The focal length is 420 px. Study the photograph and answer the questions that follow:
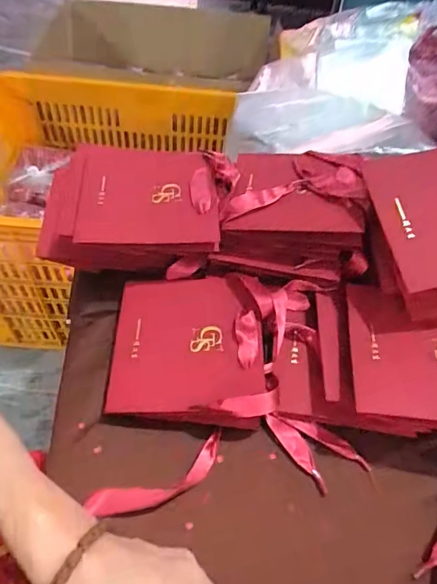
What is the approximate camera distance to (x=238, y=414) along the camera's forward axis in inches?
13.83

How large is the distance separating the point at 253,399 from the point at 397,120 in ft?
1.562

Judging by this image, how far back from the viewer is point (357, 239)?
0.411 metres

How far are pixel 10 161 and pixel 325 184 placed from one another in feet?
2.849

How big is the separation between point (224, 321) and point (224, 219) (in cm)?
10.7

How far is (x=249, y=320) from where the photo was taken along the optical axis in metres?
0.398

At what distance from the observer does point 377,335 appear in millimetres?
383

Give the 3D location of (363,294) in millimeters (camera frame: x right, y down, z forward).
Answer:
(142, 2, 413)

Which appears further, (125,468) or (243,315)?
(243,315)

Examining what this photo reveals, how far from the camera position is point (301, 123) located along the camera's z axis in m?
0.718

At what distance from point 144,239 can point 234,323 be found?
0.387 ft

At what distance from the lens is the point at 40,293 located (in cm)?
83.2

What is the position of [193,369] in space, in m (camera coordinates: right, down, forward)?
(-0.023, 0.071, 0.383)

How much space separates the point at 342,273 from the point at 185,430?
21.8 centimetres

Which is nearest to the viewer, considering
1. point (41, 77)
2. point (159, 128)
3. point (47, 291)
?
point (47, 291)

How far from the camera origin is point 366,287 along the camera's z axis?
418 mm

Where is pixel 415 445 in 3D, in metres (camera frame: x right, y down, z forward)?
(0.179, 0.139, 0.383)

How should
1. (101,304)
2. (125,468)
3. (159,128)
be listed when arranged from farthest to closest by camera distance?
(159,128)
(101,304)
(125,468)

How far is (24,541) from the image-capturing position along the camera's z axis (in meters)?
0.247

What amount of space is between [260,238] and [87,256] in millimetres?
177

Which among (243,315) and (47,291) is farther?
(47,291)

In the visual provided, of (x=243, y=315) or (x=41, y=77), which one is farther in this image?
(x=41, y=77)

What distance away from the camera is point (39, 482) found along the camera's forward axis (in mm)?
274
